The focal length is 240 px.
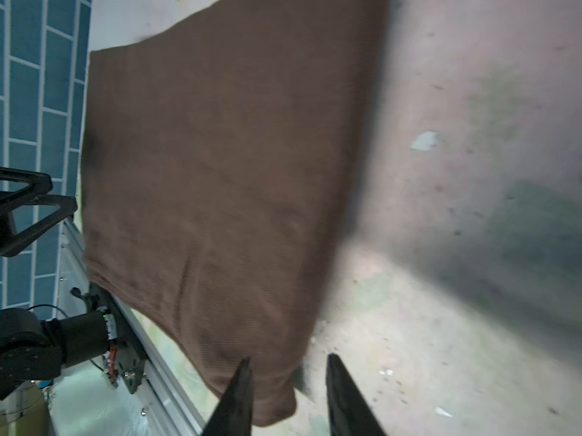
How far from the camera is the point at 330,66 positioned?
0.14 meters

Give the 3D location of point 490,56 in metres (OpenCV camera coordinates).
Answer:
(0.093, -0.071, 0.118)

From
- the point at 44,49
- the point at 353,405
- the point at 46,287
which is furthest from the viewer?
the point at 46,287

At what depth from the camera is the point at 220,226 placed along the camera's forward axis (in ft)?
0.59

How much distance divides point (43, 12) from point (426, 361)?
679 millimetres

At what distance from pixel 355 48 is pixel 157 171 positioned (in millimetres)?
196

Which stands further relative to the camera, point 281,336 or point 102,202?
point 102,202

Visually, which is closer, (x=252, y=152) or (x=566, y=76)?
(x=566, y=76)

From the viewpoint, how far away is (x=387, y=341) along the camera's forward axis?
0.481 feet

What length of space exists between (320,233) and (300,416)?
0.14 m

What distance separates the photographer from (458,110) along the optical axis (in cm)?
12.6

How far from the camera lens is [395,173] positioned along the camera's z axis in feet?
0.47

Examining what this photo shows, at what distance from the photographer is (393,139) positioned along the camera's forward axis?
0.467 feet

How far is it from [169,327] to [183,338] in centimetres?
3.5

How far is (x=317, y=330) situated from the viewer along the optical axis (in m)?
0.17

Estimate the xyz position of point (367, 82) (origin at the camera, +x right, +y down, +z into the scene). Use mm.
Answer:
(41, -68, 134)

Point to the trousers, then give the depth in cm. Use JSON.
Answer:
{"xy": [215, 169], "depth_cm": 18.6}

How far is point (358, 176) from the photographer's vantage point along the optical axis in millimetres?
153
